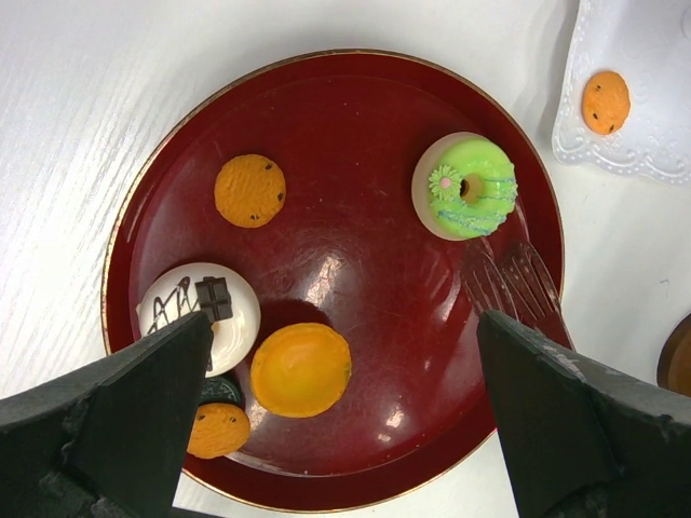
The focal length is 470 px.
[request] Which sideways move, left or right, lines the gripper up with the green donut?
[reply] right
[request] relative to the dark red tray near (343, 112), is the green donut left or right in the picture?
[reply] right
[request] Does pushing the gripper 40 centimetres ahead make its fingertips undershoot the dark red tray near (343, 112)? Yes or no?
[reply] No.
